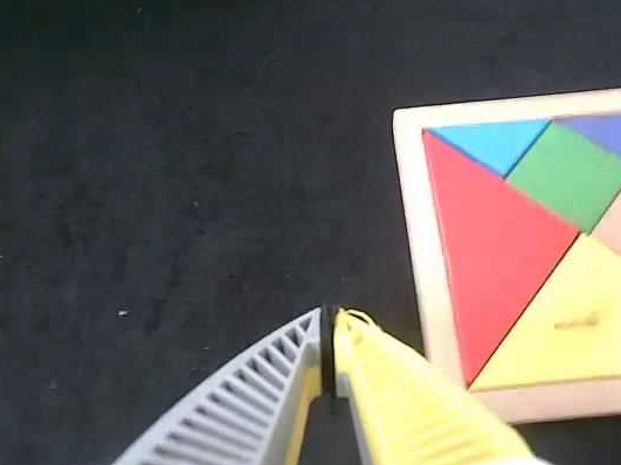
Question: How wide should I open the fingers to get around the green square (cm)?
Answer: about 3 cm

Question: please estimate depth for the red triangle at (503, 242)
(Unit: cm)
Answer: about 19 cm

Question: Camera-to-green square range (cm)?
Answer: about 20 cm

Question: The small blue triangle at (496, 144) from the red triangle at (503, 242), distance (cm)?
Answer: about 4 cm

